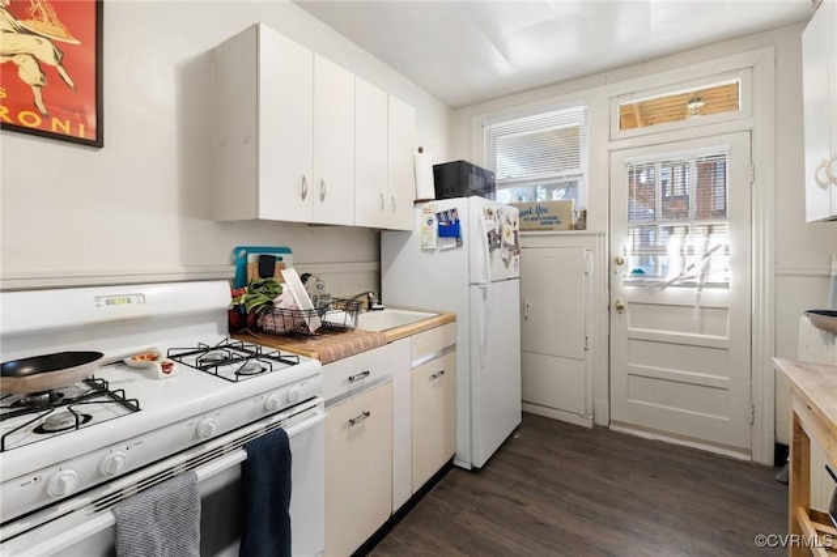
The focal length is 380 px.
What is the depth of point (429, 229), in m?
2.33
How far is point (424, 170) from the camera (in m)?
2.41
